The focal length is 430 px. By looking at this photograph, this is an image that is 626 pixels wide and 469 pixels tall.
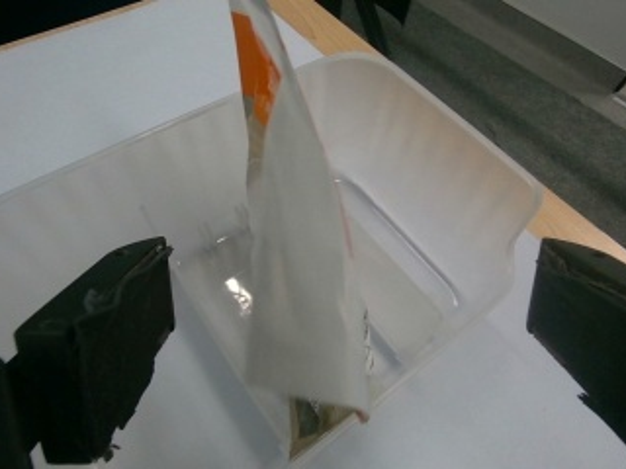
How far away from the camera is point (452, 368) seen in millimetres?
230

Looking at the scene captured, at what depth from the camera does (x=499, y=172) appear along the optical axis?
19.5cm

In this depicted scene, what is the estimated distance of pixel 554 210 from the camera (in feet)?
1.03

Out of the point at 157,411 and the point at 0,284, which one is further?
the point at 157,411

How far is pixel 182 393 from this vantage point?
21.8cm

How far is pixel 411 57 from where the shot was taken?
1400mm

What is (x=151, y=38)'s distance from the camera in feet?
1.21

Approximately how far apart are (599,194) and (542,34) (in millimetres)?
633

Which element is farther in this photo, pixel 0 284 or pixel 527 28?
pixel 527 28

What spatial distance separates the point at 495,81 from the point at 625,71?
386mm

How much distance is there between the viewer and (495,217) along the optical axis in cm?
20.8

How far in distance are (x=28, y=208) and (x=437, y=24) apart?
160.9 cm

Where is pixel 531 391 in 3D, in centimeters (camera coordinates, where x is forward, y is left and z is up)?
(22.5, -11.6, -8.4)

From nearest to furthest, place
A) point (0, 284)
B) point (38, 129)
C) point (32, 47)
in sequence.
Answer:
point (0, 284), point (38, 129), point (32, 47)

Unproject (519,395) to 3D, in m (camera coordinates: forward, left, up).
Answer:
(0.224, -0.109, -0.086)

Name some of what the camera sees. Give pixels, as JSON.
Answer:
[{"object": "packet", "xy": [292, 243]}, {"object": "clear tub", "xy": [447, 184]}]

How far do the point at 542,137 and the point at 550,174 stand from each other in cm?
14.2

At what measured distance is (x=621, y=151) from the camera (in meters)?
1.22
